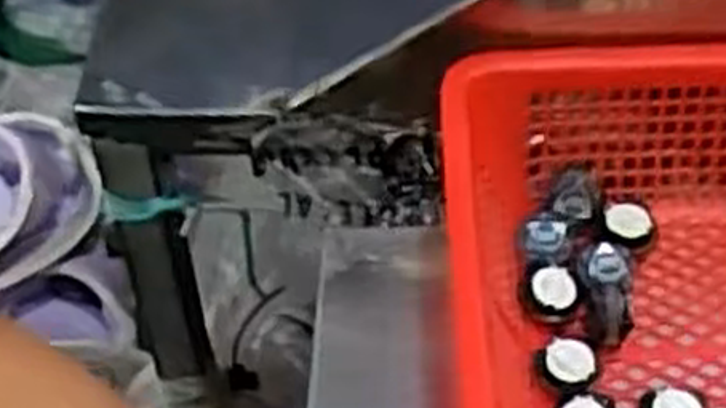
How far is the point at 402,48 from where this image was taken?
59.4 centimetres

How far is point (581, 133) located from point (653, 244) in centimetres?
6.0

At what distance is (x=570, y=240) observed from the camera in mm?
563

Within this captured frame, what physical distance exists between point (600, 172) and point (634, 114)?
1.25 inches

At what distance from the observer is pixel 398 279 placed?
22.49 inches

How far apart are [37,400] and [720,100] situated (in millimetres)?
331

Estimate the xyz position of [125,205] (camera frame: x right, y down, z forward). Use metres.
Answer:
(-0.125, 0.001, 0.687)

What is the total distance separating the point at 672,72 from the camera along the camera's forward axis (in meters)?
0.561

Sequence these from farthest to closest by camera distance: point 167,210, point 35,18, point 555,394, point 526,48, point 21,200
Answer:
point 35,18 → point 21,200 → point 167,210 → point 526,48 → point 555,394

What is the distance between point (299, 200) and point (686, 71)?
214 mm

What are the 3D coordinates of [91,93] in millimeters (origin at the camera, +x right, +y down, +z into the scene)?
(-133, -55, 639)

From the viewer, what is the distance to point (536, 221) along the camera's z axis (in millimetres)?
568

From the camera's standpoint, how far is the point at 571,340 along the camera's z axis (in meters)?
0.532

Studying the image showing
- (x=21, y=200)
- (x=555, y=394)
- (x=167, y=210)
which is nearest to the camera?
(x=555, y=394)

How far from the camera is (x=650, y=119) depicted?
57.6 centimetres

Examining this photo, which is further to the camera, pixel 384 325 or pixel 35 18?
pixel 35 18

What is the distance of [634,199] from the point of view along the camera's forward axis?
1.944 feet

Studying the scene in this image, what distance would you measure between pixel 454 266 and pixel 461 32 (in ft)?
0.360

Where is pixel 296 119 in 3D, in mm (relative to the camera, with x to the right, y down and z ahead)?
(-33, -42, 633)

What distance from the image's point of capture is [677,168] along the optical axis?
0.590 m

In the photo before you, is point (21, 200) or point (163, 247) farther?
point (21, 200)

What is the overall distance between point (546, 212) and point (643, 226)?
4.5cm

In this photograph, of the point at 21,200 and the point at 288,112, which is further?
the point at 21,200
